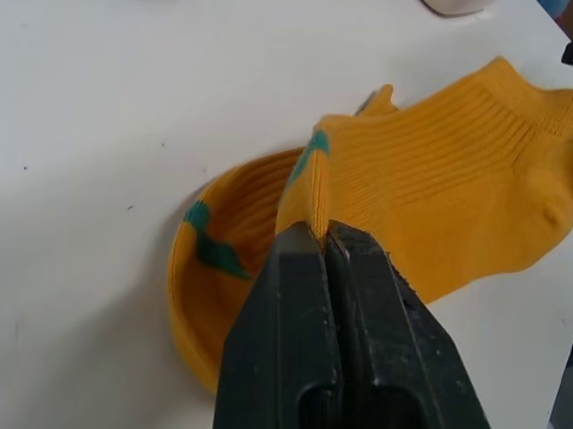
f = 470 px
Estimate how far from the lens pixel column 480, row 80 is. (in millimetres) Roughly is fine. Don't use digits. one hundred ninety-seven millimetres
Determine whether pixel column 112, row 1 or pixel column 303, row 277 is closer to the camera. pixel column 303, row 277
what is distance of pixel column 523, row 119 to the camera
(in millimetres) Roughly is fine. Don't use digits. one hundred ninety-six millimetres
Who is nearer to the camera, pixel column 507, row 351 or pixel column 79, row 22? pixel column 79, row 22
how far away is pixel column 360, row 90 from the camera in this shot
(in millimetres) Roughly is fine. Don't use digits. two hundred forty-six millimetres
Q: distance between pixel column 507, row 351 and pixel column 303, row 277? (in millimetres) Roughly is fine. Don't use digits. one hundred seventy-three millimetres
